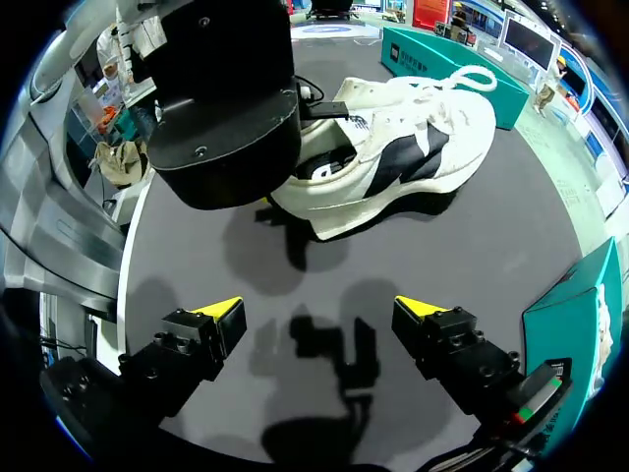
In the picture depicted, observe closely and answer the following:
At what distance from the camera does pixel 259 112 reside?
0.085 metres

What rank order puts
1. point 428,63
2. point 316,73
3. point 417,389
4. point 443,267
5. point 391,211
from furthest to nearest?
1. point 316,73
2. point 428,63
3. point 391,211
4. point 443,267
5. point 417,389

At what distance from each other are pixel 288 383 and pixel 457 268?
0.782 feet

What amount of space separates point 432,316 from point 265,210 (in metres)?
0.240

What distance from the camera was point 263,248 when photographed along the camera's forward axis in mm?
248

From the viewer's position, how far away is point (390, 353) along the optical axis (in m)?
0.182

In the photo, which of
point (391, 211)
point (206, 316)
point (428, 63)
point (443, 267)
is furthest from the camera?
point (428, 63)

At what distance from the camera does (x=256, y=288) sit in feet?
0.741

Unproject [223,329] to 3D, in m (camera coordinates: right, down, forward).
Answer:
(-0.043, 0.046, 0.078)

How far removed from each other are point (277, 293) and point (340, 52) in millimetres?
813

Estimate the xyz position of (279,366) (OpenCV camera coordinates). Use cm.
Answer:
(-4.2, 15.0, 18.4)

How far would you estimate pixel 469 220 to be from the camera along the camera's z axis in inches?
9.56

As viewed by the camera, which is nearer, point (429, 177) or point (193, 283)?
point (429, 177)

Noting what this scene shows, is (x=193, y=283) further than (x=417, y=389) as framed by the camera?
Yes

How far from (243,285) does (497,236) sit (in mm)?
362

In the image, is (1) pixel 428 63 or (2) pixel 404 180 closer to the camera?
(2) pixel 404 180

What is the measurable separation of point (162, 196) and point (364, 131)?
0.363 m

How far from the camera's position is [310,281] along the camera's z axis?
22.6 centimetres

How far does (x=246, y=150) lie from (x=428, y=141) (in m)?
0.167

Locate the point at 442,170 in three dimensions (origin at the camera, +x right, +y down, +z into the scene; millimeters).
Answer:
(125, -56, 179)

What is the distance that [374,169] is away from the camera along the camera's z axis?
16.6 cm

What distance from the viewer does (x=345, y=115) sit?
129 mm

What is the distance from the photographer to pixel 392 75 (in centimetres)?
45.8
